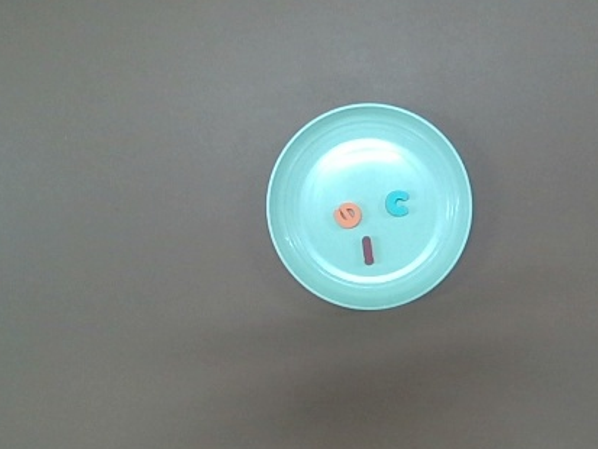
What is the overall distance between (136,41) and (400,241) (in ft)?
1.052

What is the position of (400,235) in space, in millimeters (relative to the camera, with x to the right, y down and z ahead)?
(101, 11, 552)

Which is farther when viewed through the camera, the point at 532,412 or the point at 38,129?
the point at 38,129

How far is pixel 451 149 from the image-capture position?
520 millimetres

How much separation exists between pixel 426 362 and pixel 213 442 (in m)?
0.242

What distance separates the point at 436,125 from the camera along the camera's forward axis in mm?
547

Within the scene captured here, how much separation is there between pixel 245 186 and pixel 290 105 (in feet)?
0.299

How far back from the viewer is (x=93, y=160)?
0.590m

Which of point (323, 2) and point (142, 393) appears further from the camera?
point (142, 393)

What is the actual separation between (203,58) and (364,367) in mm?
346

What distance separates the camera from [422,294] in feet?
1.834

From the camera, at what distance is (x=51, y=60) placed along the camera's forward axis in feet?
1.927

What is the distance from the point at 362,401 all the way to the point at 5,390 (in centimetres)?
37.8

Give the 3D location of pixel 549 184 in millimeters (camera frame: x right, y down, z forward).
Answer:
(250, -40, 537)

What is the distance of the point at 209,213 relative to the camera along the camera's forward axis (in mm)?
580

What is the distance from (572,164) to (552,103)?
0.063 m

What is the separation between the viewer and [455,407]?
1.848ft

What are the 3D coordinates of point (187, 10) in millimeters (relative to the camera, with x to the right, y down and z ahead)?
(-105, -204, 568)

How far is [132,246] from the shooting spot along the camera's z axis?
59.1 cm

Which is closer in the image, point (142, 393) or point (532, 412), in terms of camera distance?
point (532, 412)

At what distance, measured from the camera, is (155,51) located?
1.885ft
